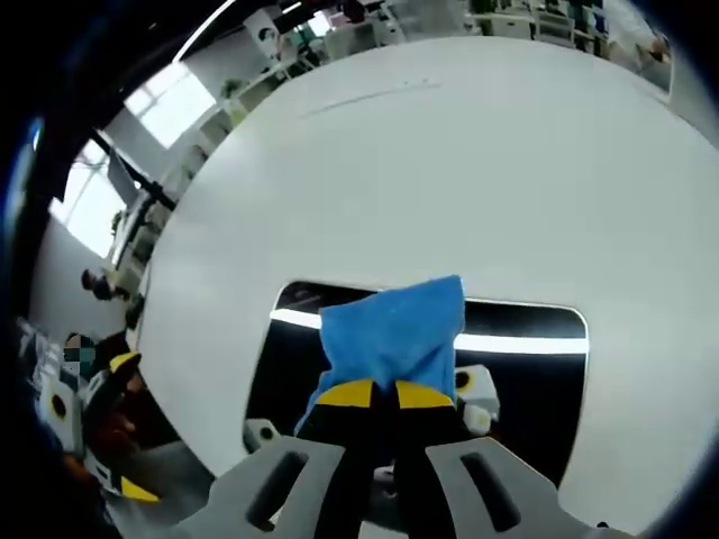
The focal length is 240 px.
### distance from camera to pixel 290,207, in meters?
Approximately 0.249 m.

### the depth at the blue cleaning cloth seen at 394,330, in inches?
Approximately 4.4 in.

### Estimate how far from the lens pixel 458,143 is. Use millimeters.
Approximately 205 mm.

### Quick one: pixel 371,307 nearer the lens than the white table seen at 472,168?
Yes.

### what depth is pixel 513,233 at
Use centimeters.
Approximately 14.7 cm.

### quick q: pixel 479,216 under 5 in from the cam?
No.

